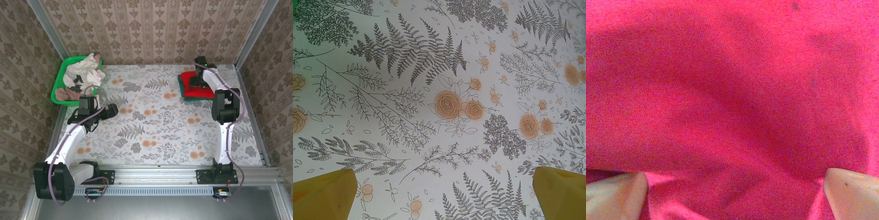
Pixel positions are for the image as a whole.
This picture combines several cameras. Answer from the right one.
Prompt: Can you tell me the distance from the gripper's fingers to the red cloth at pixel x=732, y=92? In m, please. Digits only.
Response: 0.045

